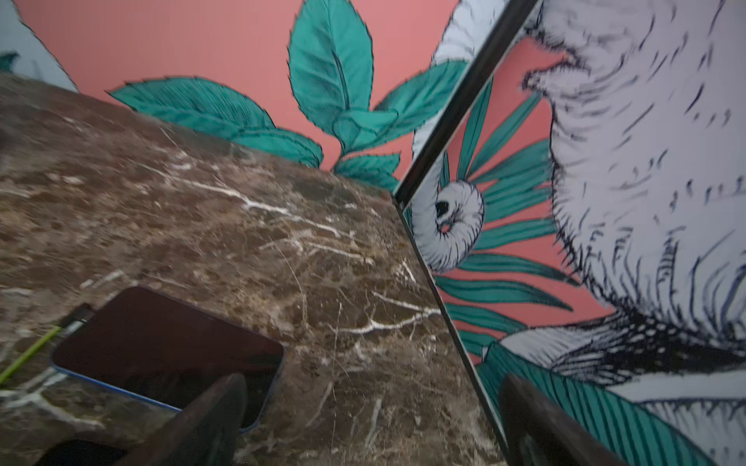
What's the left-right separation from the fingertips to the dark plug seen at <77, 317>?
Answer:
left: 22.6 centimetres
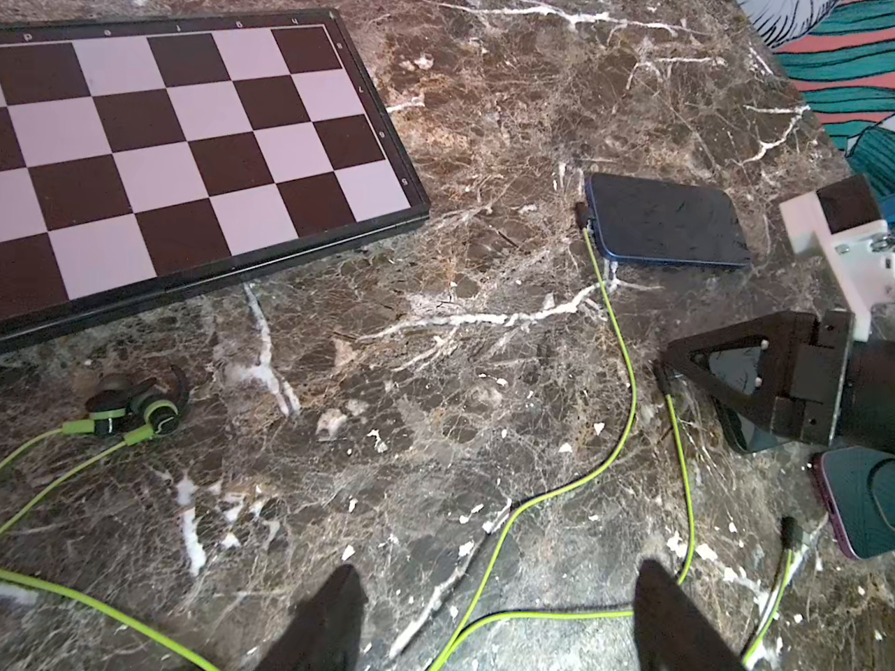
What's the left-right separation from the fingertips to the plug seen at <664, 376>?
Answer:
right: 12.0 centimetres
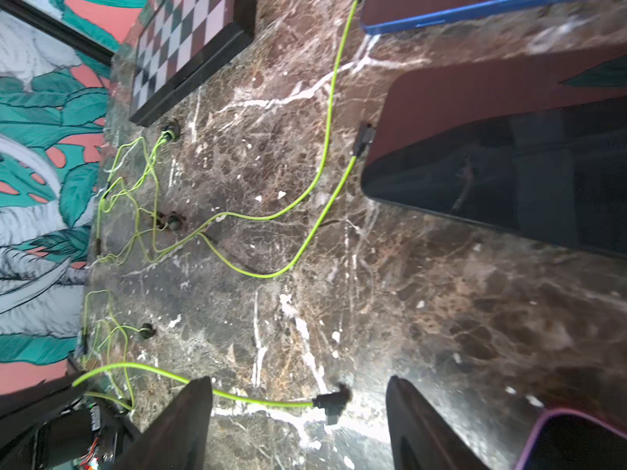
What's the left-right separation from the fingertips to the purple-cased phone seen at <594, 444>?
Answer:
right: 10.4 centimetres
